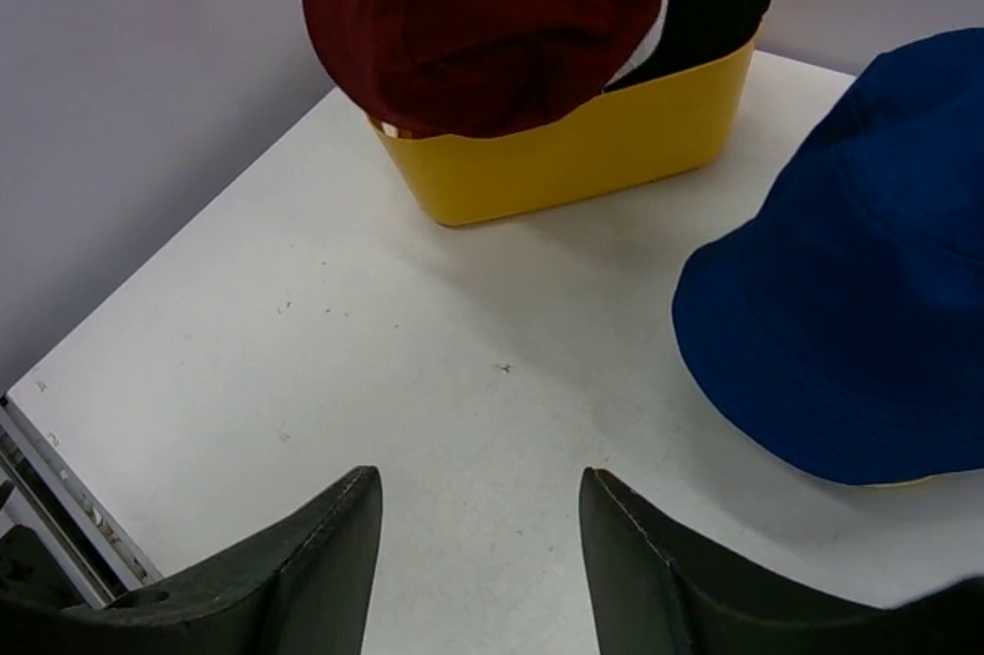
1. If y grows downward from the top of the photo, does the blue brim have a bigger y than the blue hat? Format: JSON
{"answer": "yes"}
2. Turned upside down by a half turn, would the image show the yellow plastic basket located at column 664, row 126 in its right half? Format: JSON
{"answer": "no"}
